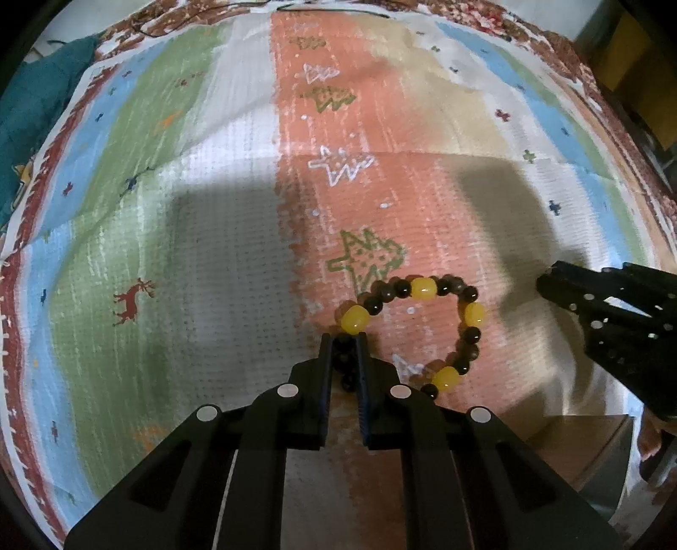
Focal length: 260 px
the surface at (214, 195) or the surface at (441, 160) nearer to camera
the surface at (214, 195)

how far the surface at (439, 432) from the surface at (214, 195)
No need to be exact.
0.16 m

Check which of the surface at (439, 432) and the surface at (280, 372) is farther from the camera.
the surface at (280, 372)

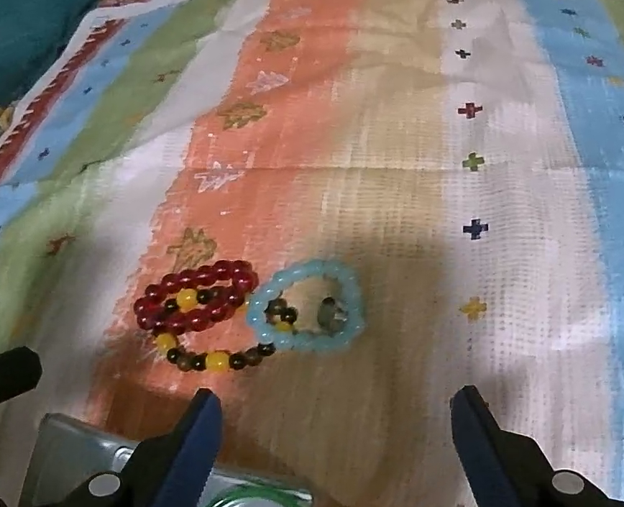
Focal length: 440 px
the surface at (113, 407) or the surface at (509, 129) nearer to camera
the surface at (113, 407)

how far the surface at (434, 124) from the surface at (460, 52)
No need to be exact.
0.13 m

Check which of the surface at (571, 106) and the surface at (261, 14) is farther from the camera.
the surface at (261, 14)

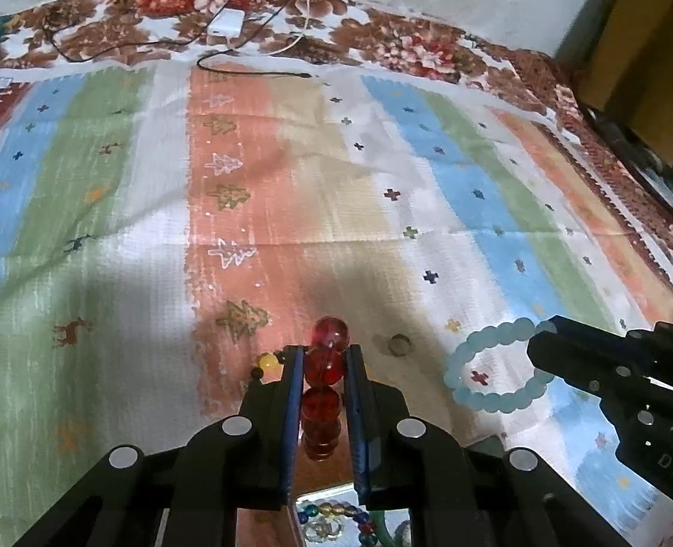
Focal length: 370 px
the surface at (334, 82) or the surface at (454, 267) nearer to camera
the surface at (454, 267)

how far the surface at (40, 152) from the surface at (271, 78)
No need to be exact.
0.37 m

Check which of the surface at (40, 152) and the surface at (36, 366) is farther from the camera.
the surface at (40, 152)

